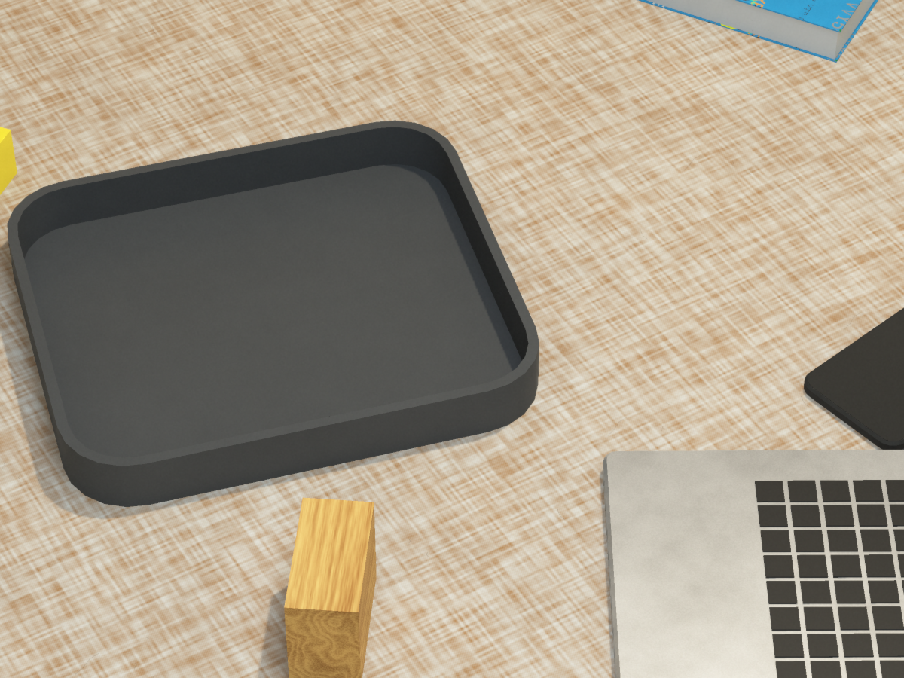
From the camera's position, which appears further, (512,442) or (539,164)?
(539,164)

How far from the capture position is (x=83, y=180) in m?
1.739

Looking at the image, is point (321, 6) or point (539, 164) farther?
point (321, 6)

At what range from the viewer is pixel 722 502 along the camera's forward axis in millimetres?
1574

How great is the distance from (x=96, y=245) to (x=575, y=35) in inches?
15.04

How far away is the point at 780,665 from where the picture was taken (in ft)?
4.880

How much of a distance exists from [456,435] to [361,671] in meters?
0.188

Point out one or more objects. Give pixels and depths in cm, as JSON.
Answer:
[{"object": "tray", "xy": [268, 312], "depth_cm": 169.9}]

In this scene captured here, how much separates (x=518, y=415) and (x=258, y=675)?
0.244 m

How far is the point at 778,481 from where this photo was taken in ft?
5.197

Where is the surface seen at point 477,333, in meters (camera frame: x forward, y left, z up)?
(1.685, -0.016, 0.003)

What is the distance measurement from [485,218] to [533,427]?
0.154 meters

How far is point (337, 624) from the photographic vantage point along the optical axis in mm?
1459

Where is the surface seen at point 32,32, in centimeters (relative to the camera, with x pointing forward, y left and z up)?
(190.3, 29.3, 21.4)

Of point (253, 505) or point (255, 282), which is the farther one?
point (255, 282)

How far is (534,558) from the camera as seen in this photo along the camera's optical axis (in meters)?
1.559

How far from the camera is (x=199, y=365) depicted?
1666 mm

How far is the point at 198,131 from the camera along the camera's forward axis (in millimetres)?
1827
